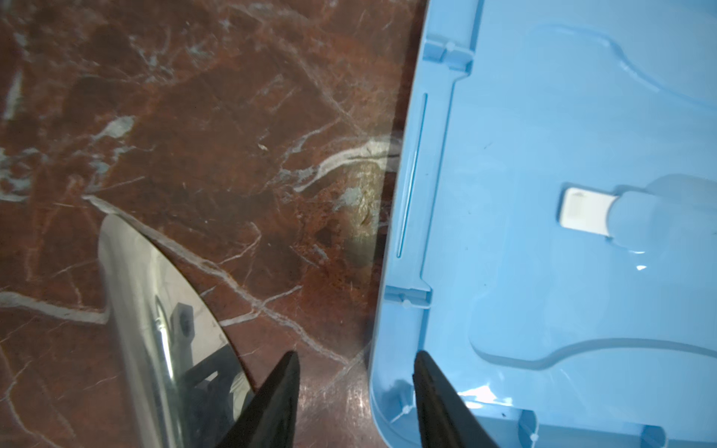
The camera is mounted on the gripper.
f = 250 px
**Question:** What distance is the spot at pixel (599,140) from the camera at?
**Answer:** 12.6 cm

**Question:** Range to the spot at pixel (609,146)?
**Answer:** 12.7 cm

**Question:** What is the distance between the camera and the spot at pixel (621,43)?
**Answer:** 12.4 cm

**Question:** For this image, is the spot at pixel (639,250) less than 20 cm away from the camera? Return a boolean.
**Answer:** true

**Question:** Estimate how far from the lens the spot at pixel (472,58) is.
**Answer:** 11.7 cm

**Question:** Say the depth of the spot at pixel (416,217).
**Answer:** 11.8 cm

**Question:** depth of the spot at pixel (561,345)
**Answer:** 13.2 cm

